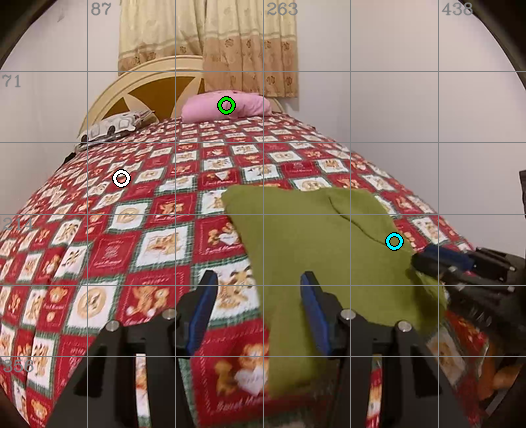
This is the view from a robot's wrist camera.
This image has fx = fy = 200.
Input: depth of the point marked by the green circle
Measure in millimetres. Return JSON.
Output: {"value_mm": 1000}
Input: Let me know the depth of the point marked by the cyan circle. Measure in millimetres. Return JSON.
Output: {"value_mm": 200}
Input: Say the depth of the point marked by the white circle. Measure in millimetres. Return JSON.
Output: {"value_mm": 472}
